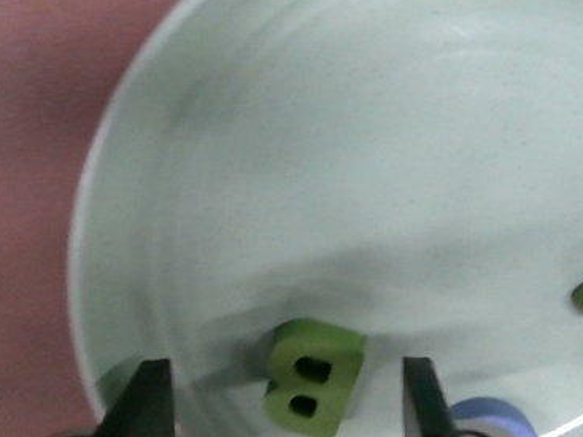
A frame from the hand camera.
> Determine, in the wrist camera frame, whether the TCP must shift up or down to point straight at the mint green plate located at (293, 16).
Up.
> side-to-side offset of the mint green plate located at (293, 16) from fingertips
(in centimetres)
Right 0.3 cm.
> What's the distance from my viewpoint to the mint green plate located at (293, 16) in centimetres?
14.5 cm.
